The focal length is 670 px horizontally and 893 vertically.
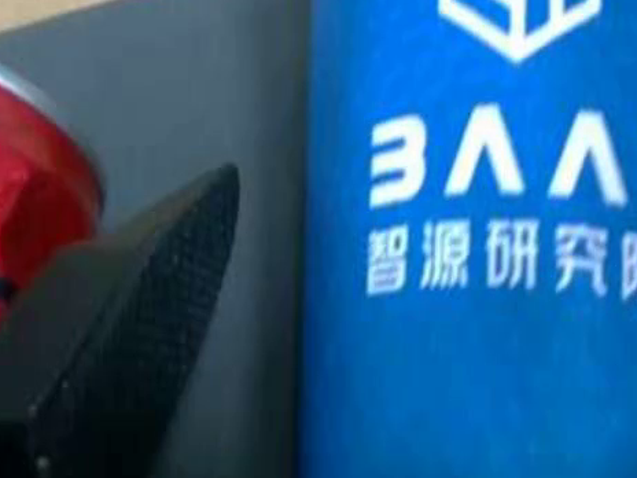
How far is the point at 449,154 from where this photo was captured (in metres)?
0.073

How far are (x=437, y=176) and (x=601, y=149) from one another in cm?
1.8

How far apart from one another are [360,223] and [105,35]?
0.393 feet

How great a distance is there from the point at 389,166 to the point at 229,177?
0.050 m

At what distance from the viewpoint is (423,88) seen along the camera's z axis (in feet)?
0.249

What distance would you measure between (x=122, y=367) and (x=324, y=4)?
4.5 cm

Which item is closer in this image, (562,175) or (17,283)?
(562,175)

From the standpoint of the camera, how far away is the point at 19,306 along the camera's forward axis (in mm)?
91

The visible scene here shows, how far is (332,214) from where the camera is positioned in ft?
0.279

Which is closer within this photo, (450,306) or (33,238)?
(450,306)

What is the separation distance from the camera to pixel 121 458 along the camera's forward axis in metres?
0.093

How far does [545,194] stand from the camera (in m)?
0.068

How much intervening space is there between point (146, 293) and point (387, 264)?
0.121ft

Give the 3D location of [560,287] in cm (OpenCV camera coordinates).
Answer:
(2.5, 0.4, 6.6)

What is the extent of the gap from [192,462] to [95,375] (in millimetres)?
53

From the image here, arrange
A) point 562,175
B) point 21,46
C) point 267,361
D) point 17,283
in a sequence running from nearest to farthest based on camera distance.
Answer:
point 562,175, point 17,283, point 267,361, point 21,46

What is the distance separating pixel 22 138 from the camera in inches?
4.53

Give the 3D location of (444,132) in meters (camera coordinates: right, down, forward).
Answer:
(0.014, -0.009, 0.074)

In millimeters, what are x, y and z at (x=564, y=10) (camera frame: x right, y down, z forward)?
(28, -19, 71)

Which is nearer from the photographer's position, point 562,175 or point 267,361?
point 562,175

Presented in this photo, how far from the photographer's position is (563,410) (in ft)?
0.213

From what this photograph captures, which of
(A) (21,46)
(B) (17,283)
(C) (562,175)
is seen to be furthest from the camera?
(A) (21,46)

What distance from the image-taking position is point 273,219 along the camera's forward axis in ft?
0.496
